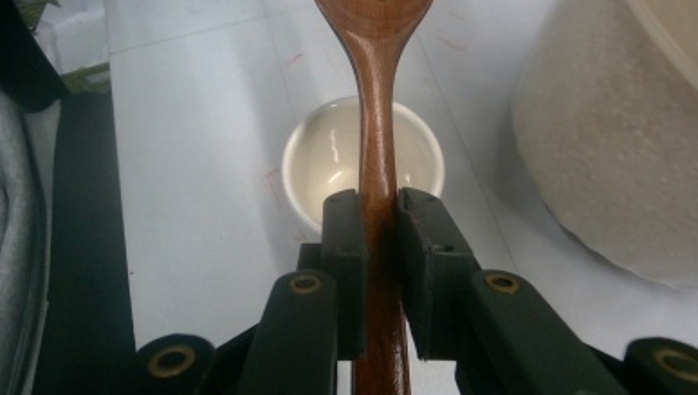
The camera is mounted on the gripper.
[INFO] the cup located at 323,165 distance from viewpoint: 175mm
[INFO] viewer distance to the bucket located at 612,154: 140mm
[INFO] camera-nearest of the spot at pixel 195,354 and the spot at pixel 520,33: the spot at pixel 195,354
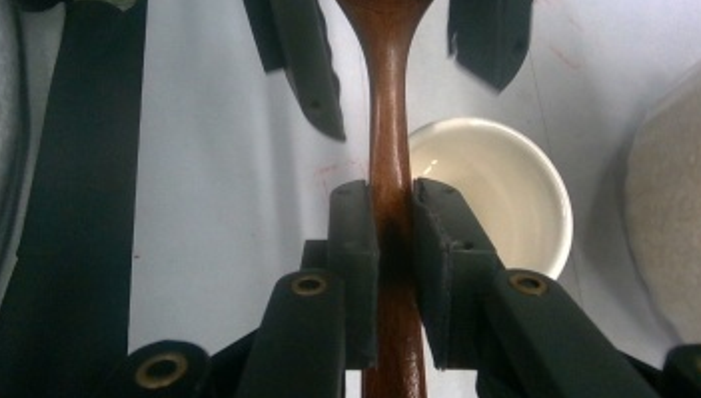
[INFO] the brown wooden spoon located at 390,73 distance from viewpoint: 93mm
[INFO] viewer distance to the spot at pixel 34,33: 280mm
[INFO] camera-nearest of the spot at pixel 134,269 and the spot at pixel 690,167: the spot at pixel 690,167
